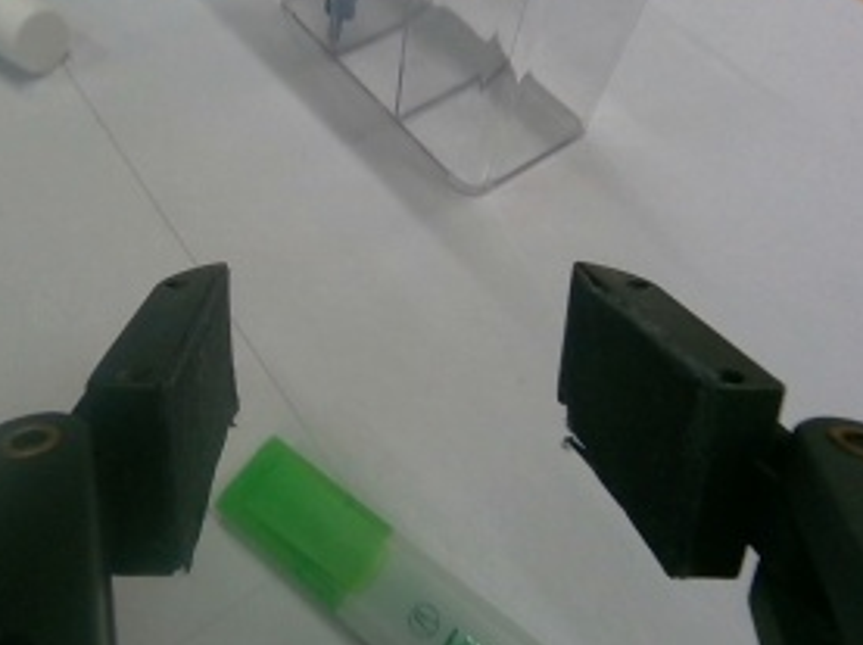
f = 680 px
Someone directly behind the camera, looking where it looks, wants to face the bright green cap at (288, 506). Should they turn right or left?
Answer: left
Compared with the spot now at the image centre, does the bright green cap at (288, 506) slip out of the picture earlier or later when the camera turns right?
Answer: earlier
